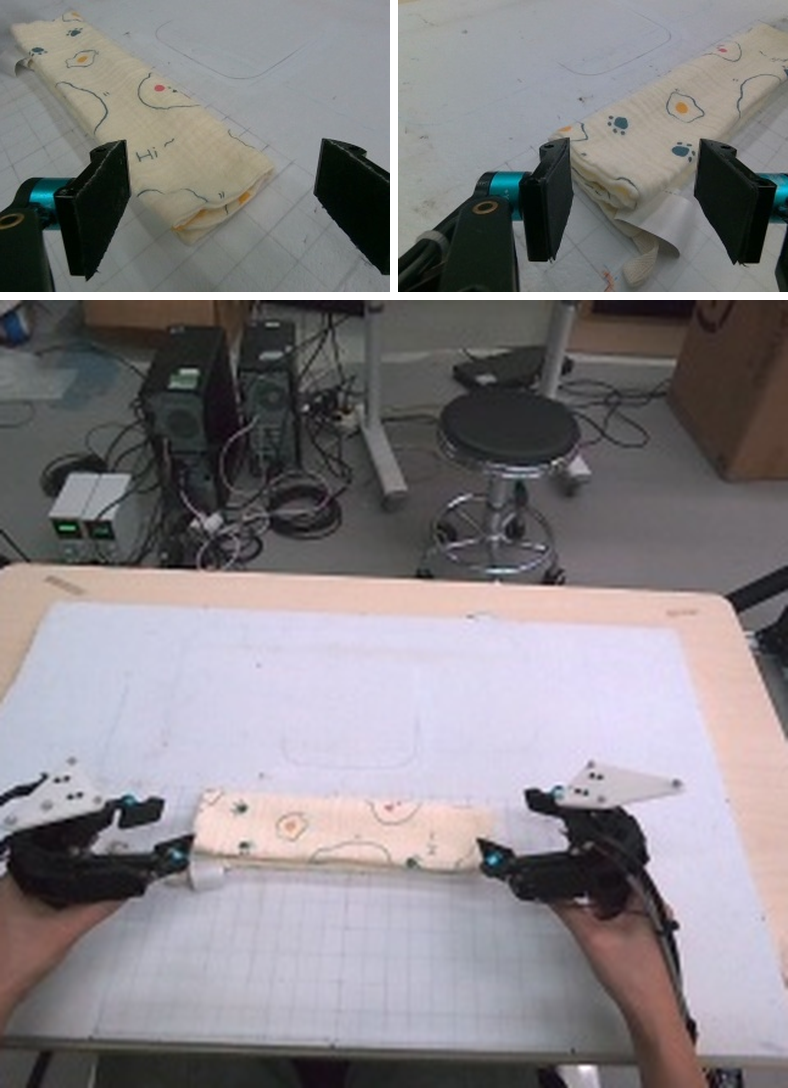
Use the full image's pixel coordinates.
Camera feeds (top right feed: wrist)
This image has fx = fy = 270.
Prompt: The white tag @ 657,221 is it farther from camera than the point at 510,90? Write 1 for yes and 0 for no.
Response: 0

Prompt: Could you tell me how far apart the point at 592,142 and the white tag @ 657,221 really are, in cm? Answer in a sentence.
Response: Measured in 3D, the distance from the point at 592,142 to the white tag @ 657,221 is 5.9 cm.

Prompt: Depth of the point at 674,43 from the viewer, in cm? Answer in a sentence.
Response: The point at 674,43 appears at a camera distance of 28.8 cm.

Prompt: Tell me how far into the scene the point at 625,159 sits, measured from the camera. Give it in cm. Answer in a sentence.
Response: The distance between the lens and the point at 625,159 is 14.7 cm.

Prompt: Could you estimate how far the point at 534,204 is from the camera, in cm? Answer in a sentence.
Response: Along the camera's viewing axis, the point at 534,204 is 7.2 cm out.

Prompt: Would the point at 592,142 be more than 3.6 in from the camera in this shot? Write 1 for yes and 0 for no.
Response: 1

